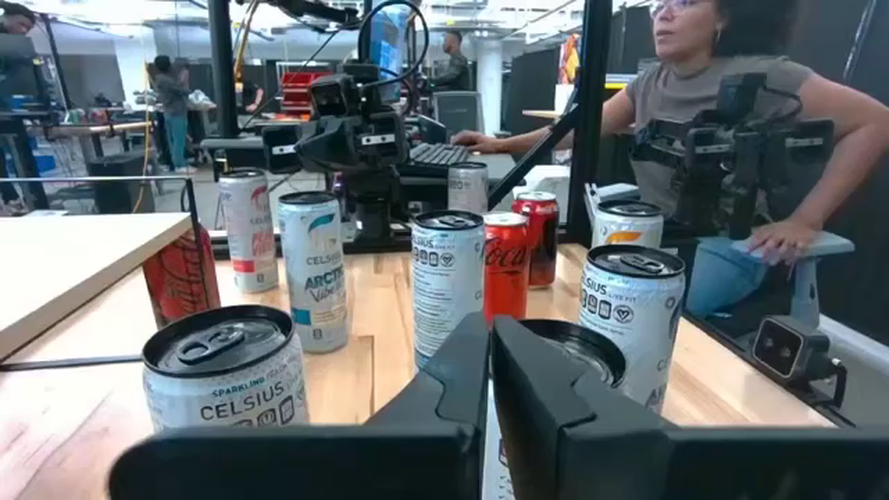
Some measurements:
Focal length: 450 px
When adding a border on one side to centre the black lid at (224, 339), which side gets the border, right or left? left
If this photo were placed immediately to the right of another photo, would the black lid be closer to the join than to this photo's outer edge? yes
